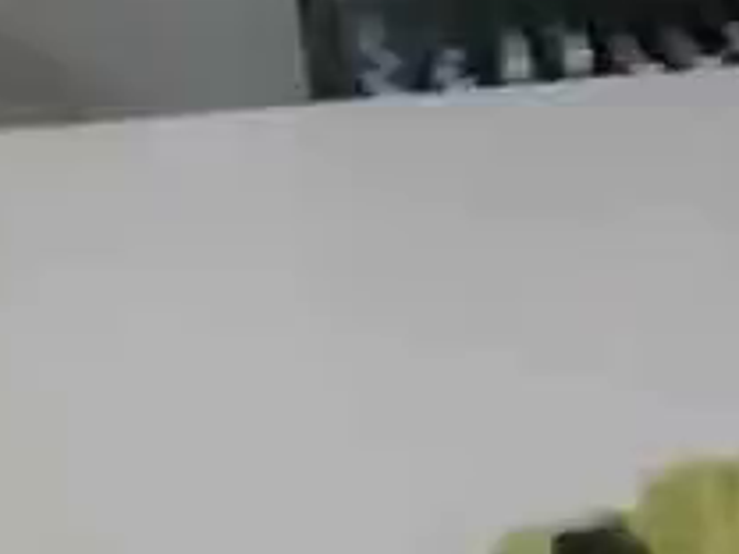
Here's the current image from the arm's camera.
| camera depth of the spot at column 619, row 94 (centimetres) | 55.1 |
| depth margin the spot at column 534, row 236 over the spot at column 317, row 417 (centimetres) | 8.9 |
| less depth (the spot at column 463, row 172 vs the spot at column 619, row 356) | spot at column 619, row 356 |
